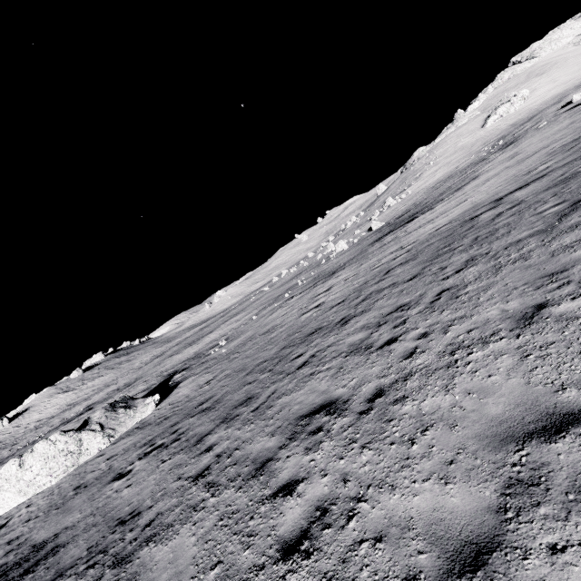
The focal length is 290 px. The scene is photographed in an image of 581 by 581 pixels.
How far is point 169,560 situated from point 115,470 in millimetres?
8387

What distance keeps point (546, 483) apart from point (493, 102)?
100157 millimetres

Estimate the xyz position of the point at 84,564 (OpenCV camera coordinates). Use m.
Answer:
(-4.65, 6.19, 6.57)

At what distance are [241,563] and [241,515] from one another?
88 cm

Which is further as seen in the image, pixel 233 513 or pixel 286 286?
pixel 286 286

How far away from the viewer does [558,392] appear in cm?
363

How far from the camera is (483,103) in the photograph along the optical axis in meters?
79.9

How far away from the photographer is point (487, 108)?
72312 mm

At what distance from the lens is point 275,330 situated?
17828 millimetres

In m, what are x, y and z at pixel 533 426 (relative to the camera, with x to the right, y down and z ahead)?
(2.88, 1.61, 3.45)

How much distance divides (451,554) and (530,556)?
0.66m

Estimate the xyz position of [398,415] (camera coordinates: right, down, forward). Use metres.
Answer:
(1.84, 2.11, 4.92)

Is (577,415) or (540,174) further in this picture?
(540,174)

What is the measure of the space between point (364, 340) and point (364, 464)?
427cm

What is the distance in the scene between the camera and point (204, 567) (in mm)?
4465

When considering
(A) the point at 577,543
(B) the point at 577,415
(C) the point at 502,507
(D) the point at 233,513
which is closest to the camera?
(A) the point at 577,543

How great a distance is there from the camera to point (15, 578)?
7824 millimetres

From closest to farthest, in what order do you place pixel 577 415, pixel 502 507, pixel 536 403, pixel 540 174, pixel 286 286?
pixel 502 507
pixel 577 415
pixel 536 403
pixel 540 174
pixel 286 286

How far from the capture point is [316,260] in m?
53.1

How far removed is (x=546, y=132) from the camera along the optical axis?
2686 centimetres

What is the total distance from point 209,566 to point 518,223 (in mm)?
11861

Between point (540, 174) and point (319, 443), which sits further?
point (540, 174)

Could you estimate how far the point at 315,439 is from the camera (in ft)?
18.6
